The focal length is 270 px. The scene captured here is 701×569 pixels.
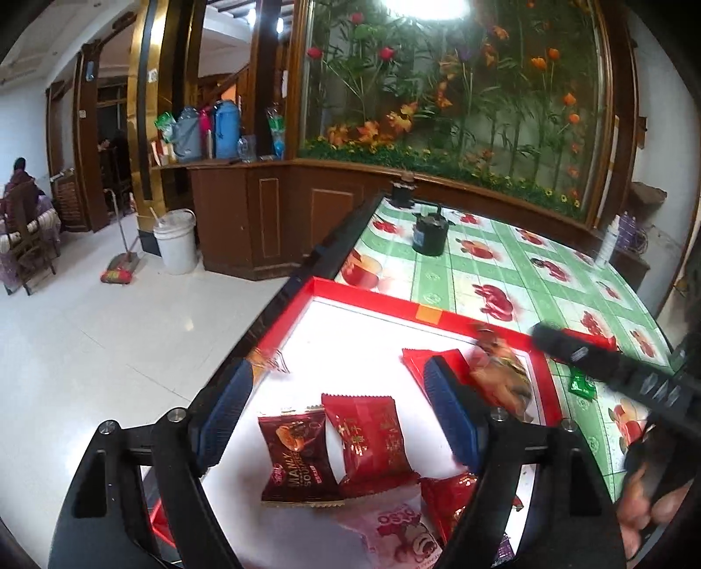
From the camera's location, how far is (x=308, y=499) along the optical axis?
114 mm

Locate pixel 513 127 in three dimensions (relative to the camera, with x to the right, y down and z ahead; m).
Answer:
(0.939, -0.852, 1.023)

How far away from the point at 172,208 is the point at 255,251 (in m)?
0.822

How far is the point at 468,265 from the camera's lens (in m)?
0.428

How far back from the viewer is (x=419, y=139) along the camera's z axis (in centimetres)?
120.5

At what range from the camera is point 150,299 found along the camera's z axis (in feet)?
4.630

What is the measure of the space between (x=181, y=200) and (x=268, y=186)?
0.845m

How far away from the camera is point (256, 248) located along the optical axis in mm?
1565

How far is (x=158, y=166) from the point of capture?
1380mm

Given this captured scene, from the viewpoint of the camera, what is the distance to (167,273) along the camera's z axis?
166.0 cm

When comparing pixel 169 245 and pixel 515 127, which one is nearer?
pixel 515 127

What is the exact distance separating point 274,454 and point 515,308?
1.185 feet

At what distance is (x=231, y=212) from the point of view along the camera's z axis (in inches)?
56.44

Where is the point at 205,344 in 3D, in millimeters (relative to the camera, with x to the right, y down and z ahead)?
(-643, 277, 1184)

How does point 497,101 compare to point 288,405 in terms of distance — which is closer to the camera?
point 288,405

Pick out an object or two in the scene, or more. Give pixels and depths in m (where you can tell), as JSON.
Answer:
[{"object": "maroon packet", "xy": [298, 464], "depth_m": 0.134}, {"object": "pink packet", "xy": [394, 532]}, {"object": "red tray", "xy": [364, 298], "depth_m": 0.277}]

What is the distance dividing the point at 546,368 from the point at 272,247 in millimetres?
1567
